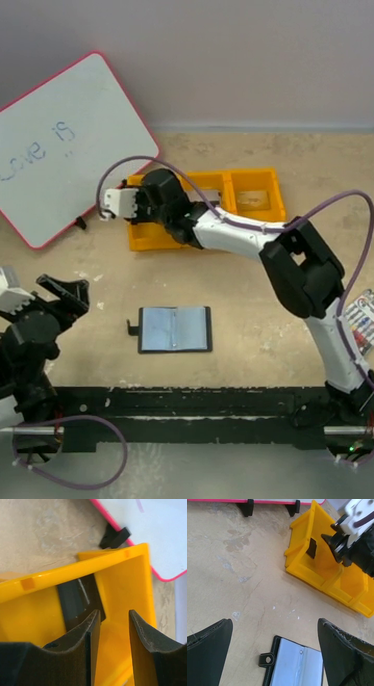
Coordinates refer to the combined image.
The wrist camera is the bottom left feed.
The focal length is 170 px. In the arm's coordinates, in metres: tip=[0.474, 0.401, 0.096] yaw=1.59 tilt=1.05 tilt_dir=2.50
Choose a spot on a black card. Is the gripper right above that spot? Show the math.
Black card: pixel (74, 601)
Going straight down, the gripper lands at: (68, 601)
Error right in the picture ≈ 0.007 m
Error up in the picture ≈ 0.000 m
Picture right, in the arm's axes = (cos(yaw), sin(yaw)) = (cos(1.59), sin(1.59)) = (-0.019, 1.000)
Picture up, in the arm's axes = (-sin(yaw), cos(yaw)) = (-1.000, -0.019)
Move = error right · picture right + error up · picture up = 0.007 · (-0.019, 1.000) + 0.000 · (-1.000, -0.019) = (0.000, 0.007) m
Target = tip + move = (0.474, 0.401) + (0.000, 0.007) = (0.474, 0.408) m
Length of the move = √(0.000² + 0.007²) = 0.007 m
Lined up (within 0.02 m)? 0.007 < 0.02, so yes
